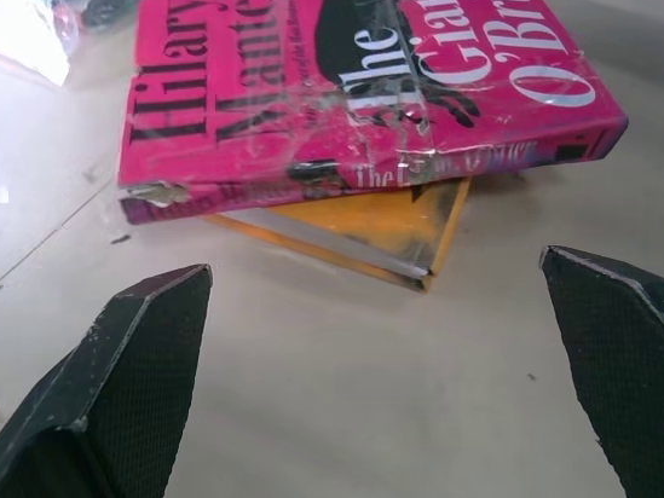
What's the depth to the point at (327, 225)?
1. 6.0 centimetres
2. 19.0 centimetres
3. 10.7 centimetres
2.
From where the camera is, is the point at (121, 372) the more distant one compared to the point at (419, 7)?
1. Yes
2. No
2.
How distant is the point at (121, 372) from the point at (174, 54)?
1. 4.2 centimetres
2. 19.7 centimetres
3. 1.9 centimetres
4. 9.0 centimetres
2.
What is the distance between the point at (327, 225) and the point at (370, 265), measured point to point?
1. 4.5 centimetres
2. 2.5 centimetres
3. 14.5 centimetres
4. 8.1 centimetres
2.
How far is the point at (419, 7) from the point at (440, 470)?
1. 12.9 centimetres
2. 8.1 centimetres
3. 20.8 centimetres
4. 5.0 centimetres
3.
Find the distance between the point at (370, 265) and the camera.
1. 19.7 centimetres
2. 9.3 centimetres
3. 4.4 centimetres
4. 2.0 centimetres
1.
